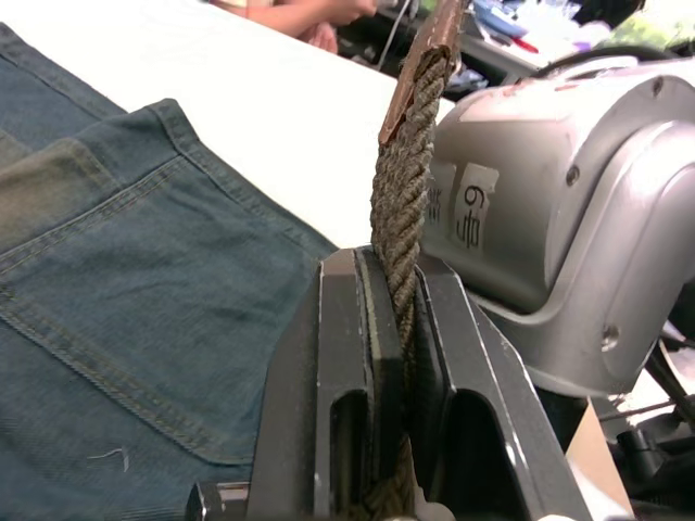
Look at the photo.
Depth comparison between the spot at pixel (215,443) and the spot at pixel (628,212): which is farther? the spot at pixel (215,443)
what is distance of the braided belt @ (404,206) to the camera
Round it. 7 cm
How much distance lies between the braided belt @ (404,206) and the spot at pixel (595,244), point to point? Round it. 6 cm
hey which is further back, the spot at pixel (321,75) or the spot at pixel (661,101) the spot at pixel (321,75)
